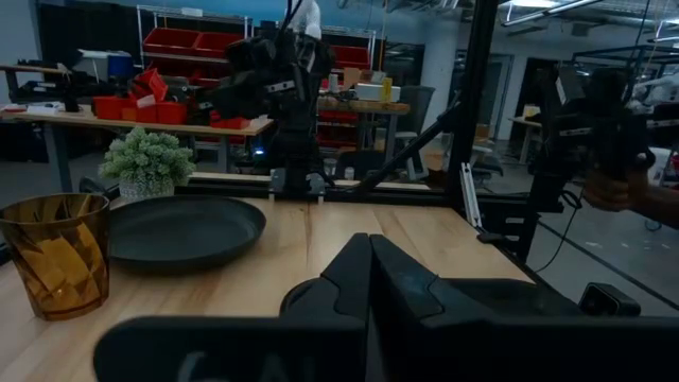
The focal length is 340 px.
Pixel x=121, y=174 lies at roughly 61.8 centimeters from the camera.
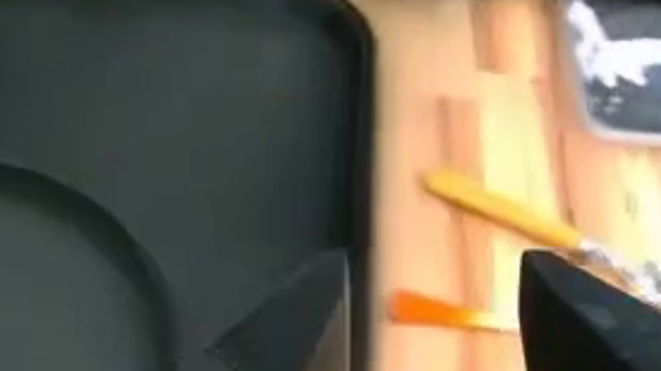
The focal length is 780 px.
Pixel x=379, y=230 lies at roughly 43.7 centimeters from the camera.
